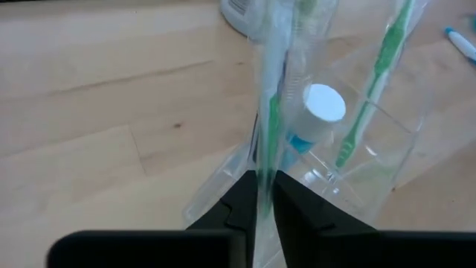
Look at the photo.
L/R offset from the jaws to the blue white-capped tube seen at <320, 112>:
Right: 3 centimetres.
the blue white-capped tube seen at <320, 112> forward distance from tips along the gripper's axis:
1 centimetre.
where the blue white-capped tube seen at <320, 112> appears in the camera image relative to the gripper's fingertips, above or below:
Above.
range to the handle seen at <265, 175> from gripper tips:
1 centimetre.
